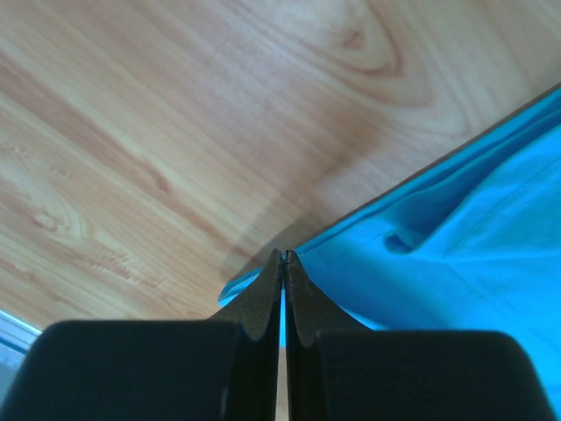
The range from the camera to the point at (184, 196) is 0.18 metres.
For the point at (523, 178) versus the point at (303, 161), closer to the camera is the point at (523, 178).
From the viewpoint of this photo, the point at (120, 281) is 0.24 metres away.
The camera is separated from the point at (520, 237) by 0.13 metres.
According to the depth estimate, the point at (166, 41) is 0.13 metres from the camera.
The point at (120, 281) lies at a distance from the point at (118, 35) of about 0.17 metres.
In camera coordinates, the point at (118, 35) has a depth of 0.13 metres.
